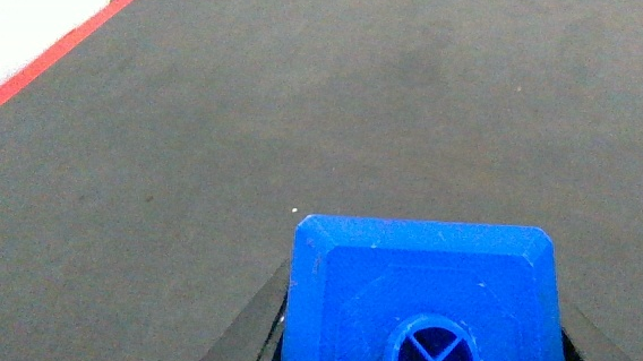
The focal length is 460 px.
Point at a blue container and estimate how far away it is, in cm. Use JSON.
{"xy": [419, 319], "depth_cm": 6.9}
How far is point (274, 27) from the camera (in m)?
0.716
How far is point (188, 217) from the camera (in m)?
0.416
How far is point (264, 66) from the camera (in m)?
0.623
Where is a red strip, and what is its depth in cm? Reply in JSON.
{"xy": [53, 53], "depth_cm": 71.8}
